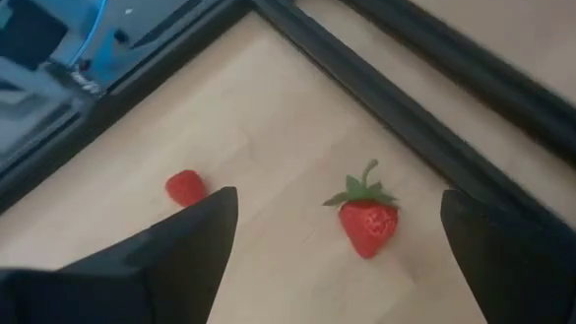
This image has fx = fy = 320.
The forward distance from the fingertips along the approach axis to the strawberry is 5.7 centimeters.
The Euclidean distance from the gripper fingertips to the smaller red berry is 15.2 centimeters.
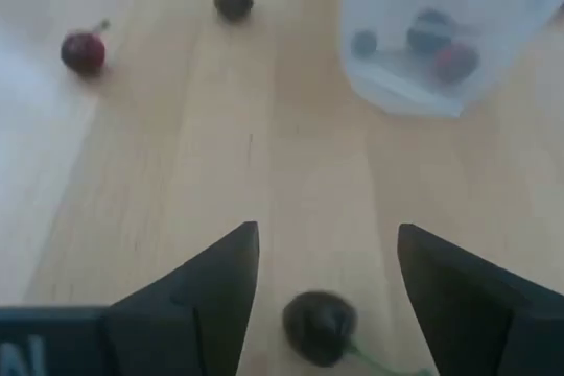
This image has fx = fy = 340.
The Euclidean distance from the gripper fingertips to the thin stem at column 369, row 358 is 5.0 centimeters.
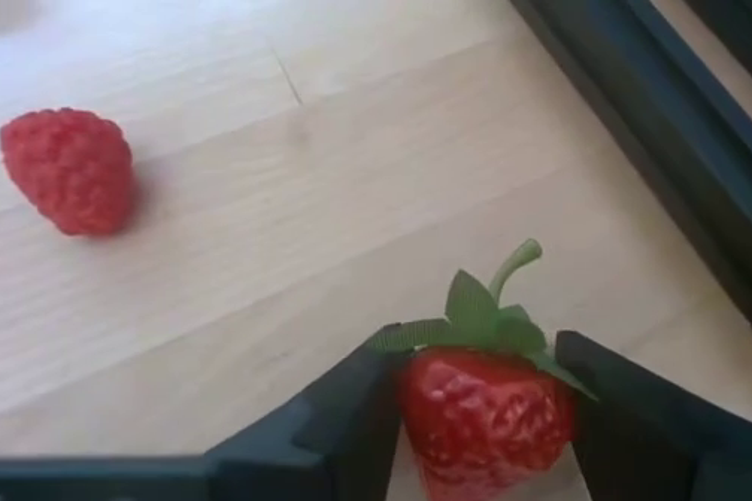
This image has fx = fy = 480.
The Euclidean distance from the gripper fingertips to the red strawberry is 2.8 centimeters.
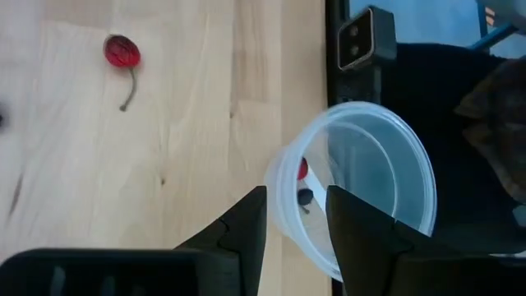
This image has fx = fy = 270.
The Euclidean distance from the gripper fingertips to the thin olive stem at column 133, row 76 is 15.8 centimeters.
